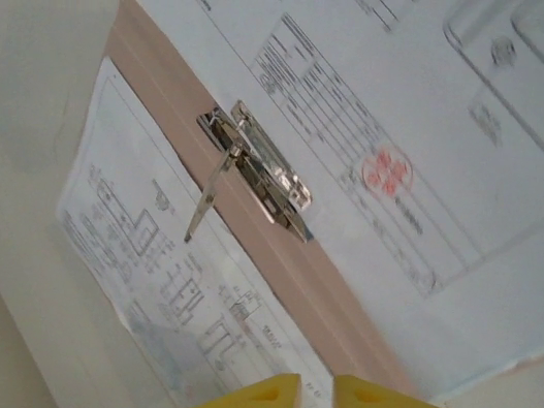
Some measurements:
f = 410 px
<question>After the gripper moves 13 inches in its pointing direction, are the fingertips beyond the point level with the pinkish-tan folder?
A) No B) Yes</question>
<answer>B)</answer>
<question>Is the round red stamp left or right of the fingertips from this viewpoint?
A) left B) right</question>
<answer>B)</answer>
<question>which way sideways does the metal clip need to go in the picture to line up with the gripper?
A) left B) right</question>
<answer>B)</answer>
